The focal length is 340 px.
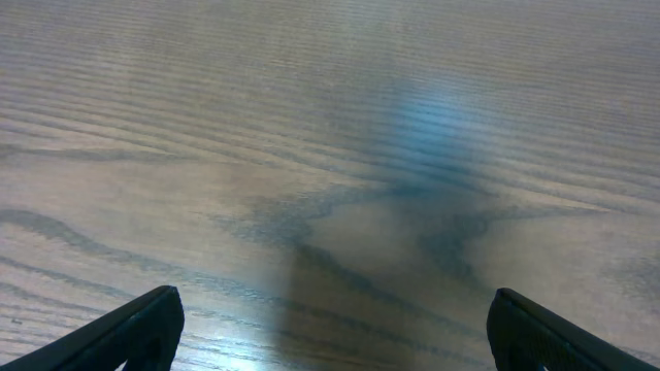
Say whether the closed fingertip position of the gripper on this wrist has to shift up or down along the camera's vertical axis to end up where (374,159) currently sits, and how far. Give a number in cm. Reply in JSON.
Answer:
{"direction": "up", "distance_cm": 5.0}

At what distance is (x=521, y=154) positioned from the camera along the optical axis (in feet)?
0.68

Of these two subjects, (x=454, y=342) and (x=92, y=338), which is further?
(x=454, y=342)

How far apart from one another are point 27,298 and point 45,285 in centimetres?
1.1

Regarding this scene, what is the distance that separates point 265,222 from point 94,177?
0.11 meters

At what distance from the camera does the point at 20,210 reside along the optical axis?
7.91 inches

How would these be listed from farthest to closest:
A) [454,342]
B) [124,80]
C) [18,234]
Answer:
[124,80] > [18,234] > [454,342]

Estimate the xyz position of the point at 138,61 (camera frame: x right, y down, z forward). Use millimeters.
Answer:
(-138, -89, 237)

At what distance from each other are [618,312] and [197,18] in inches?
12.89

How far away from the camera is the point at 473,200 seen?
199 millimetres

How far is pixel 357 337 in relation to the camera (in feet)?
0.57

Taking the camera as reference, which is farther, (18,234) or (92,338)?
(18,234)

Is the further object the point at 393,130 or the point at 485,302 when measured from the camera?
the point at 393,130

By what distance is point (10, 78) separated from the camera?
0.23 meters

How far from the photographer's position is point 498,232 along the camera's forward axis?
19.2 centimetres

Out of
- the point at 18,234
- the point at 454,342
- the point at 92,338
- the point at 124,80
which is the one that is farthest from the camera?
the point at 124,80

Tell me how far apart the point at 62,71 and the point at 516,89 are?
31.6 cm

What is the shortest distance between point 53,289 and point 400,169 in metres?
0.21

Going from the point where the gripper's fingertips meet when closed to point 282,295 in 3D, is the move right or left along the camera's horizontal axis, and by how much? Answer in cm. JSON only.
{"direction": "left", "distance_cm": 2.6}

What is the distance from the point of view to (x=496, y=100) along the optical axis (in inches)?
8.73

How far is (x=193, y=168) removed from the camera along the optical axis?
0.21 meters

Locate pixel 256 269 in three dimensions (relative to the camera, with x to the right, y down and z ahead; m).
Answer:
(-0.043, 0.047, 0.188)

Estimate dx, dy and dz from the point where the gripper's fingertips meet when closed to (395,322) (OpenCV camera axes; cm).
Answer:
(3.4, 3.8, 8.2)

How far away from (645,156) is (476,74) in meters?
0.11

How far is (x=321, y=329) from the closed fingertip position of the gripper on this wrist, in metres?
0.09

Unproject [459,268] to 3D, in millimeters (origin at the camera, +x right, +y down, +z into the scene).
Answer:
(71, 46, 186)

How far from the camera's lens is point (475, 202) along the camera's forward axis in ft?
0.65
